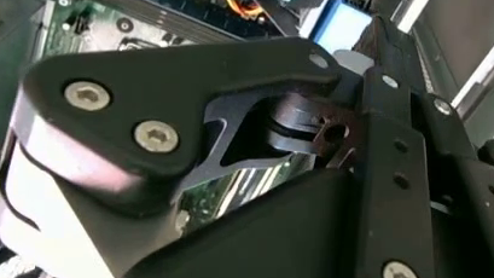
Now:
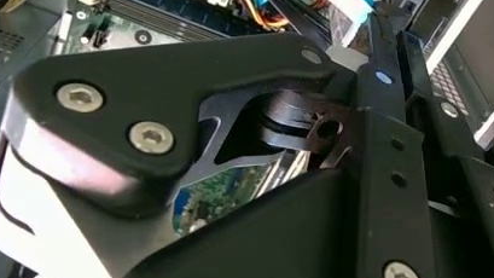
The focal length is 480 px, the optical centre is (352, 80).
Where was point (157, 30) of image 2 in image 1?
[138, 18]
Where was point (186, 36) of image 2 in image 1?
[166, 24]
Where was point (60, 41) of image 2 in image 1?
[44, 28]
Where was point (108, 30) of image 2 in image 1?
[89, 17]
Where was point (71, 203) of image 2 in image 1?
on the gripper
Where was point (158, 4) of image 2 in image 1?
out of view
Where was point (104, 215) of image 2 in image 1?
on the gripper
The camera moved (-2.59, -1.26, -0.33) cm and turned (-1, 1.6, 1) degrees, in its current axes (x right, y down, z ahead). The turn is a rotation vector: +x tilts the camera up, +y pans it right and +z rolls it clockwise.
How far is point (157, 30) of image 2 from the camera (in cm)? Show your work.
Match in image 1: (138, 18)
Lens distortion: small
Without the rotation = (138, 18) rotated by (1, -1.6, -1) degrees = (120, 13)
Parallax in x = 120 - 157 = -37 px
Pixels from centre = 120 - 352 = -232 px
Depth = (focal length × move right - pixels from centre × move ahead) / parallax = (480 × (-2.59) - (-232) × (-0.33)) / (-37) = (-1243.2 - 76.56) / (-37) = -1319.76 / (-37) = 35.7 cm
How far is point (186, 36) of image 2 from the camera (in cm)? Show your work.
Match in image 1: (166, 24)
Lens distortion: small
Without the rotation = (166, 24) rotated by (1, -1.6, -1) degrees = (149, 18)
Parallax in x = 149 - 186 = -37 px
Pixels from centre = 149 - 352 = -203 px
Depth = (focal length × move right - pixels from centre × move ahead) / parallax = (480 × (-2.59) - (-203) × (-0.33)) / (-37) = (-1243.2 - 66.99) / (-37) = -1310.19 / (-37) = 35.4 cm
